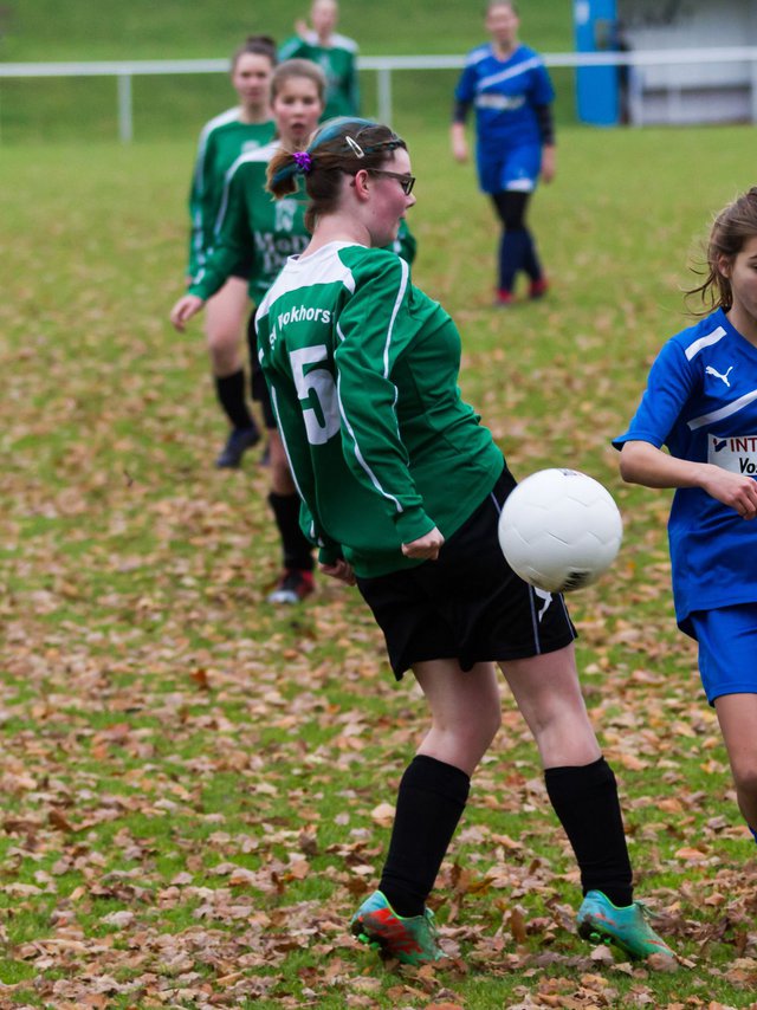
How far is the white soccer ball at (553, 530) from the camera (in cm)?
850.0
